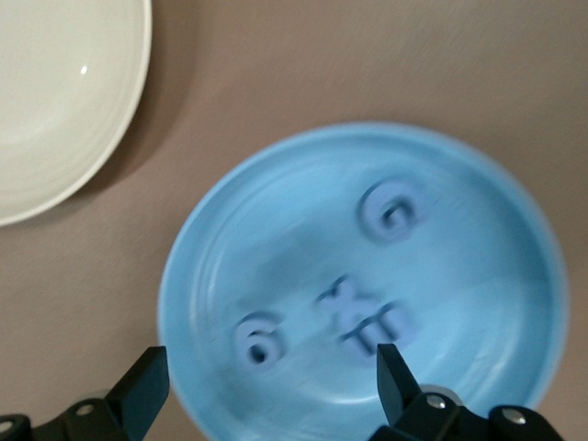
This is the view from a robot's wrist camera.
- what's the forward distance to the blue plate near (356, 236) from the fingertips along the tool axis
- 3 centimeters
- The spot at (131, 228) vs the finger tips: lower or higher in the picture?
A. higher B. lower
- A.
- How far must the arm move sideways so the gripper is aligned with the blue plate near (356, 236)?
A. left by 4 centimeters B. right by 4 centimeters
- B.
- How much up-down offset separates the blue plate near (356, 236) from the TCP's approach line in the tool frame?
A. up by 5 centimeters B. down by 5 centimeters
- A.
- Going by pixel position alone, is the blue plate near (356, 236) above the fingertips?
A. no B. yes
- B.
